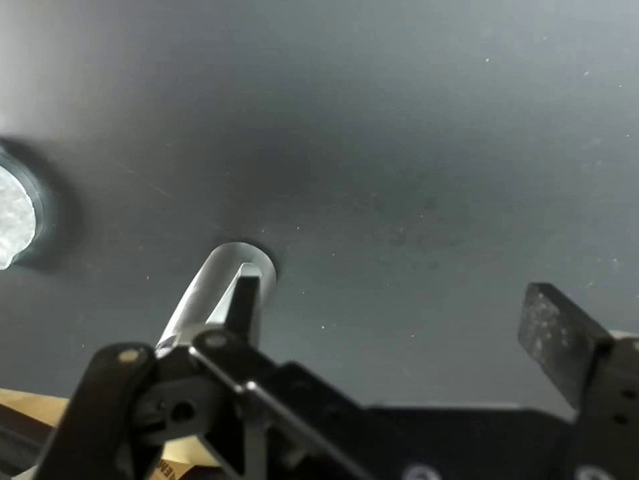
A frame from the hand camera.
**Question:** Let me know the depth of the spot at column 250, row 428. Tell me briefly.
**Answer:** Around 0.097 m.

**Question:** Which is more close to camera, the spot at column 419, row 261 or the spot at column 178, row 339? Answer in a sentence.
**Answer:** I'd say the spot at column 178, row 339.

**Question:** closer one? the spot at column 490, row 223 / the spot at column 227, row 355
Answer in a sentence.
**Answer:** That's the spot at column 227, row 355.

